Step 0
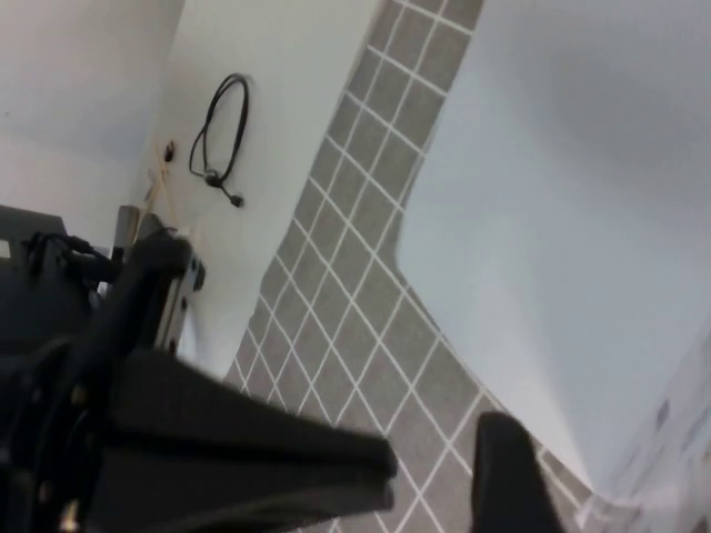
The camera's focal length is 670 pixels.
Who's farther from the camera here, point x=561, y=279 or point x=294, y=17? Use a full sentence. Comparing point x=561, y=279 with point x=294, y=17, the object at greater depth is point x=294, y=17.
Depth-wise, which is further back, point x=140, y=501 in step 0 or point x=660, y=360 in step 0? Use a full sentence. Ranking point x=140, y=501 in step 0 and point x=660, y=360 in step 0 by depth, the farther comes out as point x=660, y=360 in step 0.
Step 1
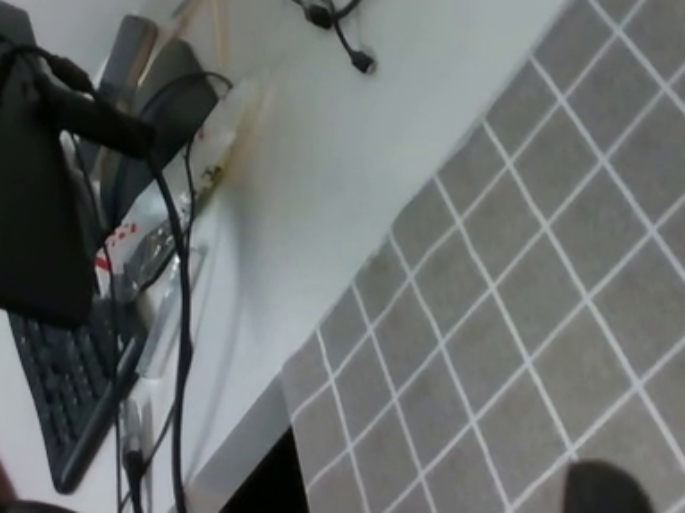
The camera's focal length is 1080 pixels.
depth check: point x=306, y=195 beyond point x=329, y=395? yes
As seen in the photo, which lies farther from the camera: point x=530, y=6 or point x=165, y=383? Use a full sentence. Depth comparison of point x=530, y=6 and point x=165, y=383: the farther is point x=165, y=383.
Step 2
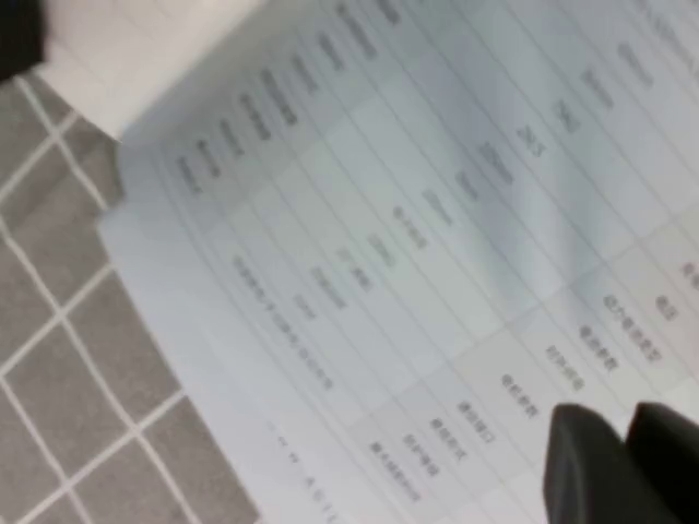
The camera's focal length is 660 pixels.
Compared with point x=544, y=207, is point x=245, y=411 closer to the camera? no
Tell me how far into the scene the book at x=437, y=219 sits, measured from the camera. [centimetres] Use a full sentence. The depth of the book at x=437, y=219 is 16.2 centimetres.
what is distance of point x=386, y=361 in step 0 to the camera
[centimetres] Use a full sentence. In camera coordinates, point x=386, y=361 in step 0 has a depth of 44.4 centimetres.
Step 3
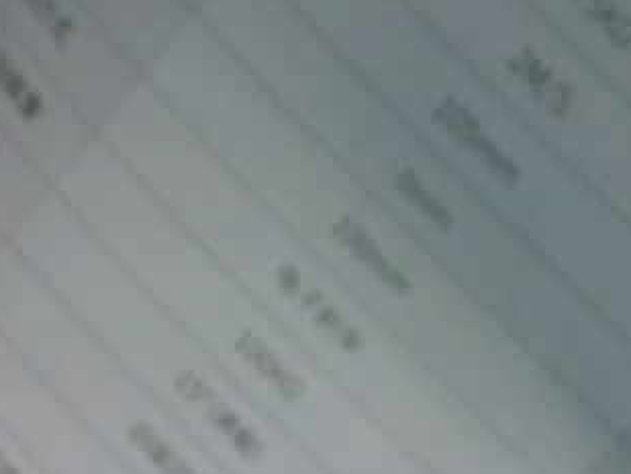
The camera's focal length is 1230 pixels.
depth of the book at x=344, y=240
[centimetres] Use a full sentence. The camera is separated from the book at x=344, y=240 by 14.1 centimetres.
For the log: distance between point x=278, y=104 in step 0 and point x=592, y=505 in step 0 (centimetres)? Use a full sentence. The direct distance between point x=278, y=104 in step 0 and point x=592, y=505 in step 0 works out to 50.5 centimetres.
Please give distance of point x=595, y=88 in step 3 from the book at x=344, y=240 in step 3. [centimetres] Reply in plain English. Straight-line distance, point x=595, y=88 in step 3 to the book at x=344, y=240 in step 3: 3.2 centimetres.
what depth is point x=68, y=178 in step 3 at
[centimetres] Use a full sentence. The distance from the camera to point x=68, y=178 in step 3 is 15.3 centimetres.
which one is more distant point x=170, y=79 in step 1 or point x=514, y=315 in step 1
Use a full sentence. Between point x=170, y=79 in step 1 and point x=514, y=315 in step 1, the greater distance from the camera belongs to point x=170, y=79 in step 1.
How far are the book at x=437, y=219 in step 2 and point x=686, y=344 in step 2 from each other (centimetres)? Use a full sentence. The straight-line distance between the book at x=437, y=219 in step 2 and point x=686, y=344 in step 2 is 6.2 centimetres.
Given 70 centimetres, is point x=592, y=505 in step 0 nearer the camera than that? yes
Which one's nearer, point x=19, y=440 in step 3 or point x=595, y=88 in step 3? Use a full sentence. Measured from the camera, the closer of point x=19, y=440 in step 3 and point x=595, y=88 in step 3 is point x=595, y=88 in step 3.
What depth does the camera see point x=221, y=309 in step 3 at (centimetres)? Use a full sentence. Along the camera's viewing axis, point x=221, y=309 in step 3 is 14.6 centimetres out.
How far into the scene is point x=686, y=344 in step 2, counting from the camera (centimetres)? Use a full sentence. The camera's distance to point x=686, y=344 in step 2 comes out to 14.9 centimetres.
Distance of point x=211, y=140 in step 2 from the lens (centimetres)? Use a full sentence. The scene depth at point x=211, y=140 in step 2 is 18.3 centimetres.
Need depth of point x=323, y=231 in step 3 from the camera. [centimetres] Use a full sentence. The distance from the camera to point x=323, y=231 in step 3 is 14.1 centimetres.
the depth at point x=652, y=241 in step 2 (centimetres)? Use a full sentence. The distance from the camera to point x=652, y=241 in step 2 is 14.8 centimetres.
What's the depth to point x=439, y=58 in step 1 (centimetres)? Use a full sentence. Looking through the camera, point x=439, y=58 in step 1 is about 61.1 centimetres away.
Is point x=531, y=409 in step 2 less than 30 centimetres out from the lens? yes
